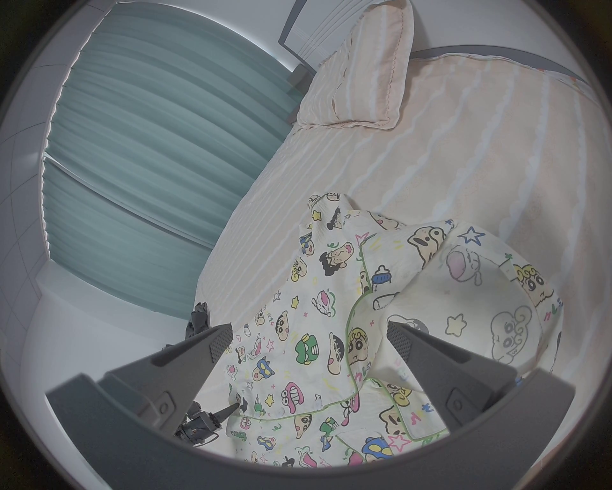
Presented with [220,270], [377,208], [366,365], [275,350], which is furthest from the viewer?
[220,270]

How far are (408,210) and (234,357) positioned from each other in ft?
1.674

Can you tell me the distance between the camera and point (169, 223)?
131.7cm

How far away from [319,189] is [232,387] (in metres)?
0.560

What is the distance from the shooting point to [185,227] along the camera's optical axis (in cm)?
140.3

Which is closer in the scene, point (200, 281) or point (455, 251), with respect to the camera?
point (455, 251)

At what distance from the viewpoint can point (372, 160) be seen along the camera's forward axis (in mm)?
281

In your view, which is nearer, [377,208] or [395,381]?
[395,381]

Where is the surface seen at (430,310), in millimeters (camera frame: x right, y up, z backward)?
(123, -64, -132)

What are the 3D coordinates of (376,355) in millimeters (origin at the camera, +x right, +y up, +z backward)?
(78, -120, -151)

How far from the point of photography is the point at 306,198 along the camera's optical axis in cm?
41.3

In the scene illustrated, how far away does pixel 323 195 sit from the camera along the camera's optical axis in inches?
12.85

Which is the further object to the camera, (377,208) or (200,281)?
(200,281)

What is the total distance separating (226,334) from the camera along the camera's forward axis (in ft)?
0.271

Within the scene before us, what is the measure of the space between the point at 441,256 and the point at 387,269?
0.209 ft

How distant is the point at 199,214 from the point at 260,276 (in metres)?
1.345

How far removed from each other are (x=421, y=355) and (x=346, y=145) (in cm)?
43.6

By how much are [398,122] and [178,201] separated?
1.677 metres

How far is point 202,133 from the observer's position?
3.342 feet

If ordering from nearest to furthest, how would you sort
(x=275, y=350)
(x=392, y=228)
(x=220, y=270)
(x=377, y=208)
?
(x=392, y=228) < (x=377, y=208) < (x=275, y=350) < (x=220, y=270)

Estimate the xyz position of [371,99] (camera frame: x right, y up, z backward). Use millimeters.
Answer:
(151, 332, -283)

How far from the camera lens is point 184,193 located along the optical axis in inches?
48.63

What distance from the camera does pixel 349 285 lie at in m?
0.215
